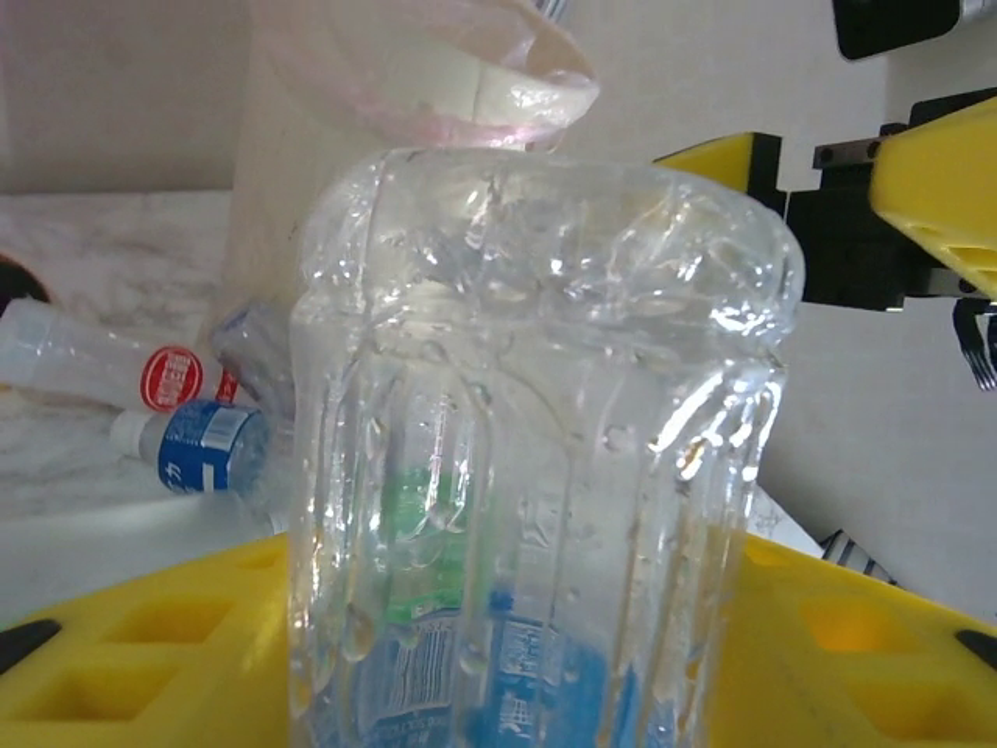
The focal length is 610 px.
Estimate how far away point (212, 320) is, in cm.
52.9
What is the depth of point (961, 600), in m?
0.679
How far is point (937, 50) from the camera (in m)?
0.570
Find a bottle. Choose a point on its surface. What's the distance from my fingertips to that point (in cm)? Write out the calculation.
Where the fingertips would meet: at (502, 561), depth ≈ 9.5 cm
Bottle: at (209, 444), depth ≈ 37.6 cm
Forward = object depth - fingertip depth = 37.6 - 9.5 = 28.1 cm
Right of the fingertips ≈ -17.9 cm
Down from the fingertips ≈ 1.6 cm
Distance = √(forward² + right² + down²) = √(28.1² + (-17.9)² + 1.6²) = 33.4 cm
